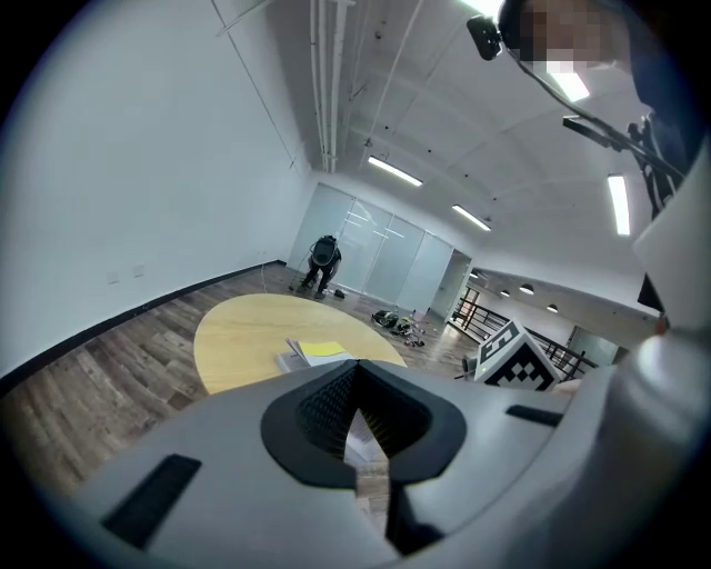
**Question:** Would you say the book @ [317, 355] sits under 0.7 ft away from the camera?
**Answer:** No.

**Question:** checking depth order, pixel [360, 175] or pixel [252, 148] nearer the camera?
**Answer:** Pixel [252, 148].

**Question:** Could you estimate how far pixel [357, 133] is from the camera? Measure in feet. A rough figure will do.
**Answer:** 10 ft.

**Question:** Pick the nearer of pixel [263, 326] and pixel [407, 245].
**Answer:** Pixel [263, 326].

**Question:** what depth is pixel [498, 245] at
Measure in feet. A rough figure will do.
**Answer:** 14 ft.

